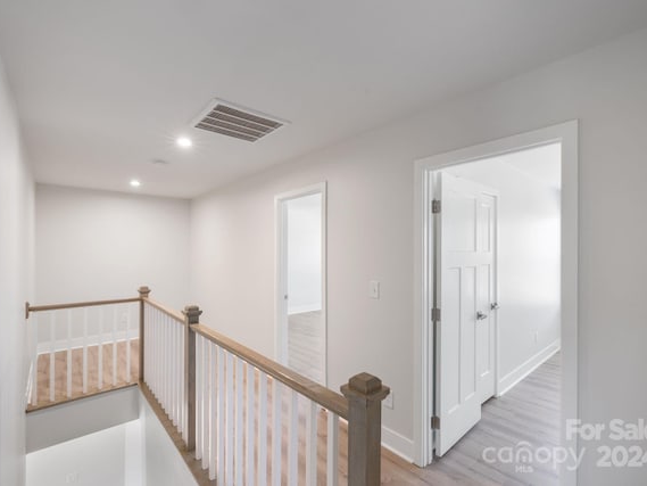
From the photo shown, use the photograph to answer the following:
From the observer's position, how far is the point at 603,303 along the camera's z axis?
143 cm

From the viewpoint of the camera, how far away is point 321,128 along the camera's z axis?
2.40 m

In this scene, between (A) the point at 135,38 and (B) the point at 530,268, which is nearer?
(A) the point at 135,38

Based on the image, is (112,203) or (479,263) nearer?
(479,263)

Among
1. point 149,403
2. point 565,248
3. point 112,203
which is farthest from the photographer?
point 112,203

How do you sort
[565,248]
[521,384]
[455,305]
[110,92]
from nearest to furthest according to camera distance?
[565,248] < [110,92] < [455,305] < [521,384]

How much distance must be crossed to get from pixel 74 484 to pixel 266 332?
329 cm

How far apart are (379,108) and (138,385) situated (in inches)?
141

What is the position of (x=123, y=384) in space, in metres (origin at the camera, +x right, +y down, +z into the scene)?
(-2.14, 1.51, 3.27)

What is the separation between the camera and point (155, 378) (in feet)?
9.70

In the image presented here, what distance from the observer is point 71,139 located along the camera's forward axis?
8.49 ft

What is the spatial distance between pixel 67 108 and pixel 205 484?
2537 millimetres

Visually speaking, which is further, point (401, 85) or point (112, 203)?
point (112, 203)

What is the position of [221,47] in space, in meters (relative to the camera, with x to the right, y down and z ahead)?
(-0.48, -0.91, 1.44)

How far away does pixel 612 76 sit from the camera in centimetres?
141

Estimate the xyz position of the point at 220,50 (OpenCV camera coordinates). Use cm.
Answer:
(-49, -91, 146)

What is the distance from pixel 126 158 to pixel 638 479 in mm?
4221

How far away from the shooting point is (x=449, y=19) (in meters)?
1.28

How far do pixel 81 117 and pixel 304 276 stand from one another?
18.7ft

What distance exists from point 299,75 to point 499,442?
2923 mm

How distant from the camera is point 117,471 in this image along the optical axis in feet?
12.8

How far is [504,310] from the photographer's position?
323 cm

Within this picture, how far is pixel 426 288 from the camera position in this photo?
6.91 ft
